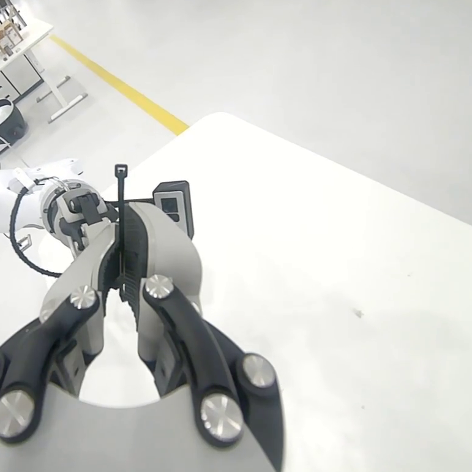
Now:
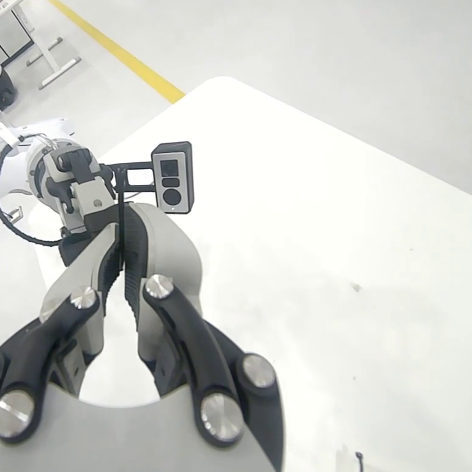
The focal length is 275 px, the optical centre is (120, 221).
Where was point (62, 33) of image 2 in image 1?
[70, 72]
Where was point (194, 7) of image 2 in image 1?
[193, 45]
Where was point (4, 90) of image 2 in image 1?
[15, 125]
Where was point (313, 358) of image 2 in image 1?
[321, 386]
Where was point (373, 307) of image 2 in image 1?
[376, 333]
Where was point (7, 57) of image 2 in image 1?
[18, 94]
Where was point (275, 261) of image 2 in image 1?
[278, 287]
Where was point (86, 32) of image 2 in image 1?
[92, 70]
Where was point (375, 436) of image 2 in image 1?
[387, 467]
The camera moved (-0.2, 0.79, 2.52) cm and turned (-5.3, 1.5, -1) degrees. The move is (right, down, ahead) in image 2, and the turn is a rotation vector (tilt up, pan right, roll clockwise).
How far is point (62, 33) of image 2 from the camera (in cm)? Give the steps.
In image 1: (70, 72)
Lens distortion: small
With the camera's turn undone = (70, 72) rotated by (5.3, -1.5, 1) degrees = (62, 35)
Disparity in y = 35 − 33 = 2 px, too small to triangulate
Depth by eye ≈ 303.3 cm
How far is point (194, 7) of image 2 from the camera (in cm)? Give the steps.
In image 1: (193, 45)
Lens distortion: small
With the camera's turn undone = (193, 45) rotated by (5.3, -1.5, 1) degrees = (193, 10)
Disparity in y = 10 − 7 = 3 px, too small to triangulate
Depth by eye ≈ 215.0 cm
